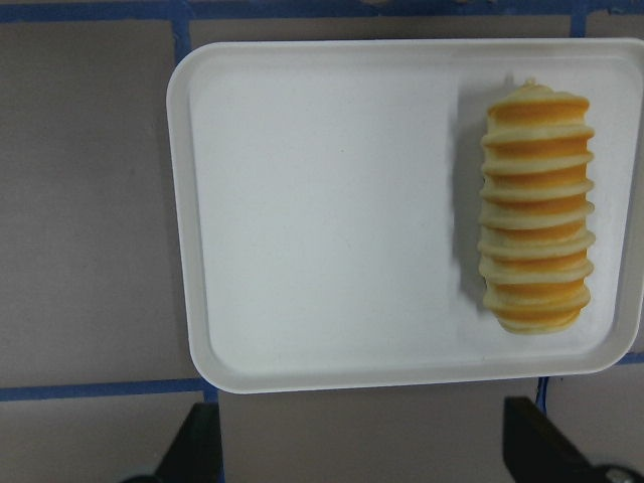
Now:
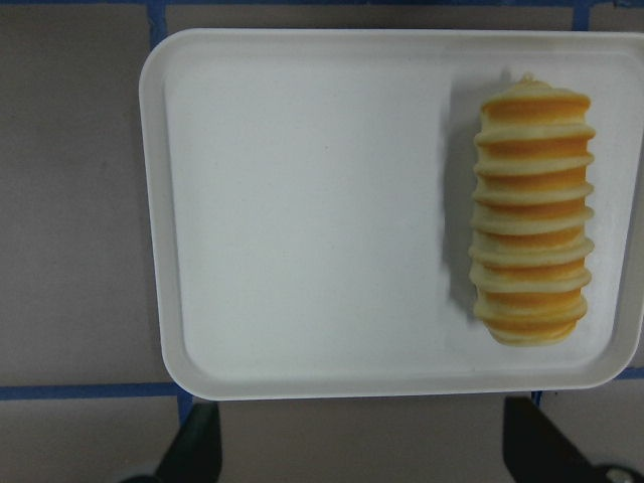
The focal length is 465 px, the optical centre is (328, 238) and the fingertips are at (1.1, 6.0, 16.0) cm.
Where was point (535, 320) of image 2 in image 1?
[542, 309]
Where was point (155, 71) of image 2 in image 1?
[181, 84]
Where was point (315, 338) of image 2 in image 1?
[333, 332]
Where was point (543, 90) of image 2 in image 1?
[545, 93]
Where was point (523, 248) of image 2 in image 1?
[530, 241]
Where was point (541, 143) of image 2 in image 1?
[545, 143]
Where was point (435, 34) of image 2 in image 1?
[443, 43]
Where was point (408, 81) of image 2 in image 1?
[417, 87]
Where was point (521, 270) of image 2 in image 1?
[528, 262]
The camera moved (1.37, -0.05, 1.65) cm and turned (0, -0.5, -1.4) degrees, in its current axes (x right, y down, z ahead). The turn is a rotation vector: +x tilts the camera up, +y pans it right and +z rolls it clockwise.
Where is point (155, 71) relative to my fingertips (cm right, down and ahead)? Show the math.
In image 1: (181, 84)
Lens distortion: small
Corrected for the turn = (181, 84) rotated by (0, 0.5, 1.4) degrees = (189, 81)
Parallax in x = 189 - 155 = 34 px
Pixels from centre = 189 - 328 = -139 px
Depth = (focal length · move right - pixels from centre · move ahead) / parallax = (465 · 1.37 - (-139) · 1.65) / 34 = (637.05 - (-229.35)) / 34 = 866.4 / 34 = 25.5 cm
Right of the camera = (x - centre x) · depth / focal length = (155 - 328) · 25.5 / 465 = -9.5 cm
Down from the camera = (y - centre y) · depth / focal length = (71 - 238) · 25.5 / 465 = -9.2 cm
From the fingertips = (right, down, depth) - fingertips = (-9.5, -9.2, 25.5) - (1.1, 6.0, 16.0) = (-10.6, -15.2, 9.5) cm
Between the fingers? no
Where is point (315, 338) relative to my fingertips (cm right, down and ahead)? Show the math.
In image 1: (333, 332)
Lens distortion: small
Corrected for the turn = (333, 332) rotated by (0, 0.5, 1.4) degrees = (335, 332)
Parallax in x = 335 - 315 = 20 px
Pixels from centre = 335 - 328 = 7 px
Depth = (focal length · move right - pixels from centre · move ahead) / parallax = (465 · 1.37 - 7 · 1.65) / 20 = (637.05 - 11.55) / 20 = 625.5 / 20 = 31.3 cm
Right of the camera = (x - centre x) · depth / focal length = (315 - 328) · 31.3 / 465 = -0.9 cm
Down from the camera = (y - centre y) · depth / focal length = (338 - 238) · 31.3 / 465 = 6.7 cm
From the fingertips = (right, down, depth) - fingertips = (-0.9, 6.7, 31.3) - (1.1, 6.0, 16.0) = (-2.0, 0.7, 15.3) cm
Between the fingers? no
